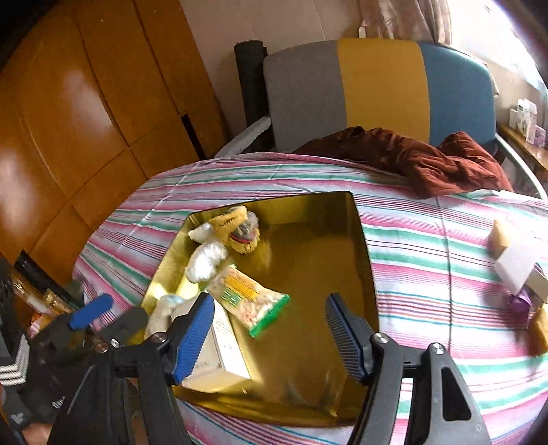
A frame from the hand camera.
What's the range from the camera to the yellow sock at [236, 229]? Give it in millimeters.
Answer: The depth is 295 mm.
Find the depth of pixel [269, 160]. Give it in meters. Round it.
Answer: Looks like 0.53 m.
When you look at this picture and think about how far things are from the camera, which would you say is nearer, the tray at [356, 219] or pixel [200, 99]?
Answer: The tray at [356, 219] is closer to the camera.
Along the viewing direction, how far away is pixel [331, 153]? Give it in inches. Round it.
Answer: Roughly 20 in from the viewpoint.
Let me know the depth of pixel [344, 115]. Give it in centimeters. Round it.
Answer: Depth: 75 cm.
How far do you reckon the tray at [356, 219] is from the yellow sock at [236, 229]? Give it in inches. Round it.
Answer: Roughly 6 in.
